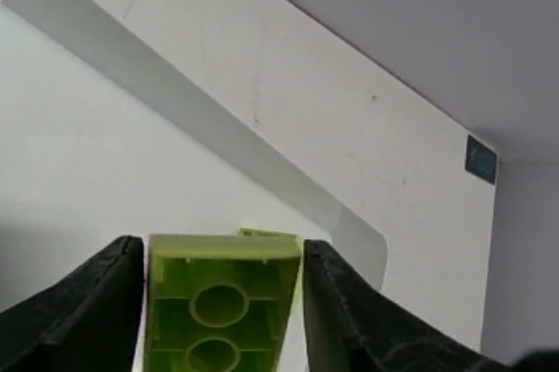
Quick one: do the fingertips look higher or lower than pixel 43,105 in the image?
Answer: lower
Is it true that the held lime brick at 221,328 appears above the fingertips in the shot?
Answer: no
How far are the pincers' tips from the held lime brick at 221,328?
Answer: about 1.8 cm
